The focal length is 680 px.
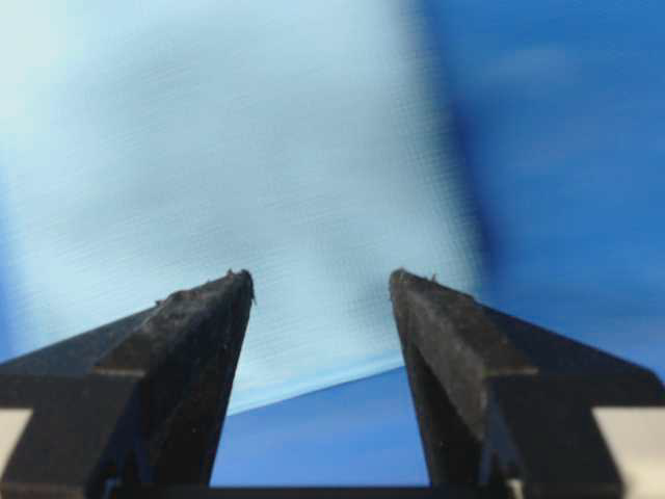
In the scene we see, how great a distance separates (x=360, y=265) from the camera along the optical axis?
21.9 centimetres

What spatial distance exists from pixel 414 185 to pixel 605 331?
0.246 ft

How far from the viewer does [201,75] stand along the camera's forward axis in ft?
0.733

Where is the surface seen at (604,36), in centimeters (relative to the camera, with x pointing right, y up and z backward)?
(8.4, 6.8, -20.5)

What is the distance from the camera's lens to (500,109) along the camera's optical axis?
0.211 m

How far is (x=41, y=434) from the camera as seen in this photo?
3.00 inches

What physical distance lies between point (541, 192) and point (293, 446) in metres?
0.116

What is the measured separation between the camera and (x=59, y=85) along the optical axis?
0.765ft

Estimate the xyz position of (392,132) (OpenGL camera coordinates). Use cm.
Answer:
(2.0, 4.0, -21.5)

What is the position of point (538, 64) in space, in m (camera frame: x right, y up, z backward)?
(0.065, 0.060, -0.209)

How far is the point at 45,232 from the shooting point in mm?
237

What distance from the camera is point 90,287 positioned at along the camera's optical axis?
235 mm

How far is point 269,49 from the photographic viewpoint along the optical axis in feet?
0.719

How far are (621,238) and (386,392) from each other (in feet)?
0.291

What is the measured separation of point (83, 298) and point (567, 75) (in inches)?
6.93

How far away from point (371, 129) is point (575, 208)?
0.068m

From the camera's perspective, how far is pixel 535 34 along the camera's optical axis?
20.8 centimetres

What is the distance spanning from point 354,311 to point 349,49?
84 millimetres
